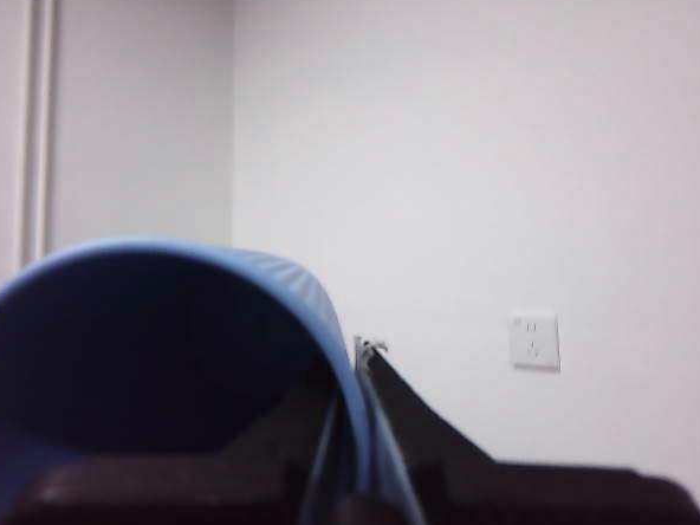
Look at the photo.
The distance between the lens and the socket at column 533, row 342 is 37.8 in.
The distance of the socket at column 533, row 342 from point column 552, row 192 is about 10.7 in.
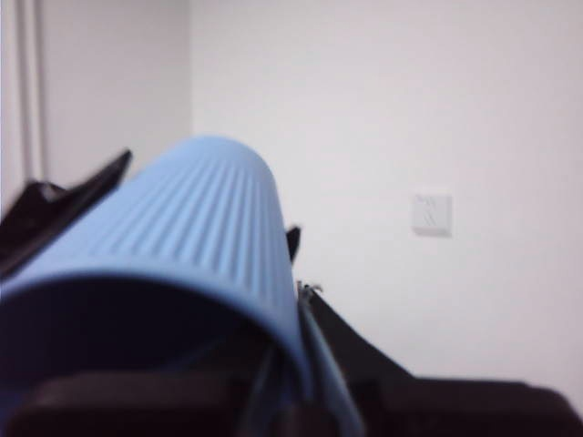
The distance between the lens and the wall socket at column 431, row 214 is 35.9 in.
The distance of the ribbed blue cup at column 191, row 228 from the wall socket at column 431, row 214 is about 34.5 in.
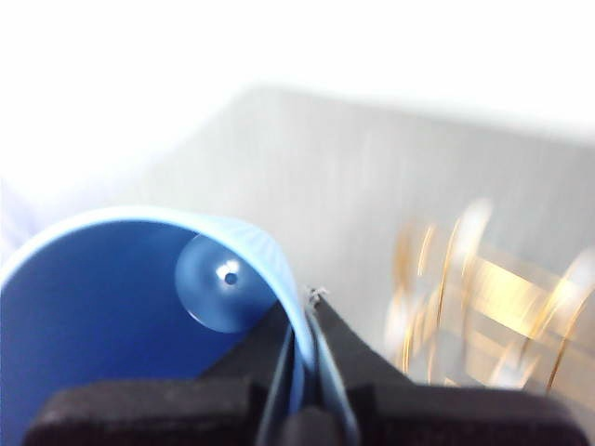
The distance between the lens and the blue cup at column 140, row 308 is 6.5 in.
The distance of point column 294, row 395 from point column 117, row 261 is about 3.3 in.
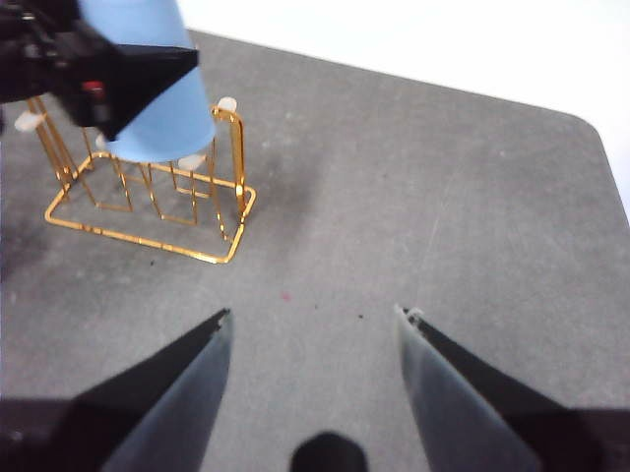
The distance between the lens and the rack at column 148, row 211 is 21.8 in.
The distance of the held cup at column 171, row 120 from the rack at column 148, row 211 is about 10.2 in.
